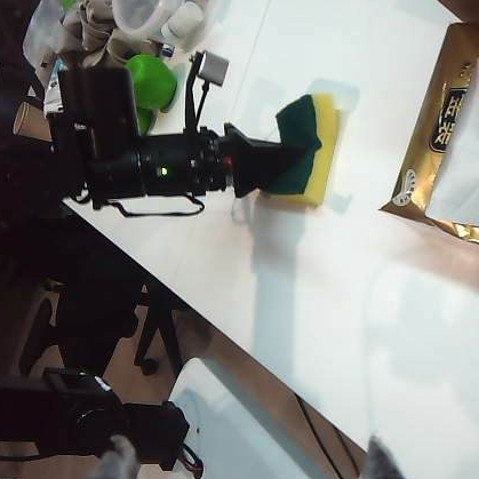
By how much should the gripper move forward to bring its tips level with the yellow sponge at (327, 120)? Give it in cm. 42.8cm.
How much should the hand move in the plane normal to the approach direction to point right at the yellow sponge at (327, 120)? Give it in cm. 2.4cm to the right, then 7.9cm down.
